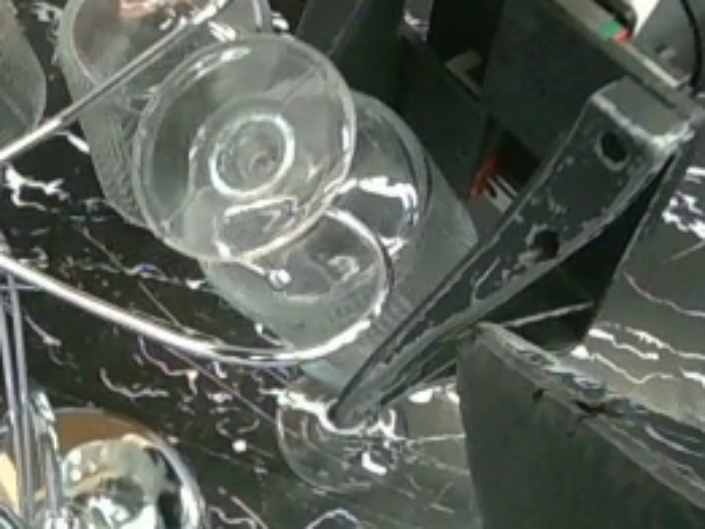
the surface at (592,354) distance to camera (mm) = 611
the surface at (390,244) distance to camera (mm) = 276
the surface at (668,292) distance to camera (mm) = 635
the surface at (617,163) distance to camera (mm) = 257
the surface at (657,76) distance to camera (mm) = 259
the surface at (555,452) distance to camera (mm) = 120
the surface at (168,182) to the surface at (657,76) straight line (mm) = 117
